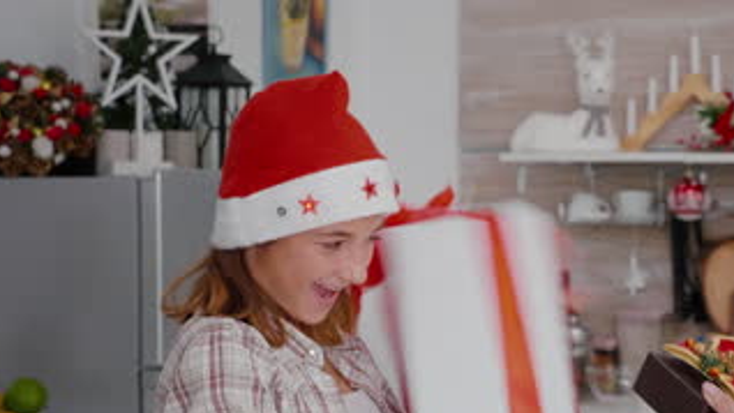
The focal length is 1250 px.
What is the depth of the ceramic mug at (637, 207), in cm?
358.4
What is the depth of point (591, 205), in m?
3.619
